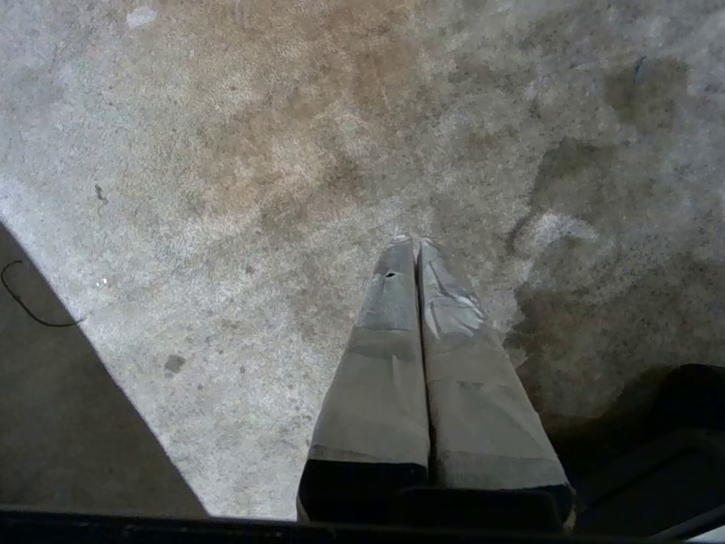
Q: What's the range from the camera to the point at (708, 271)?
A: Approximately 47.5cm.
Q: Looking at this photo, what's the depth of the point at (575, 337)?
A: Roughly 49.7cm.
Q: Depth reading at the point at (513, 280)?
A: Maybe 48.6cm.
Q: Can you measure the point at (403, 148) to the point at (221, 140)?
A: It's about 17.3cm.
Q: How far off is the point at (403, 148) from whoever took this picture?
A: I'd estimate 46.2cm.
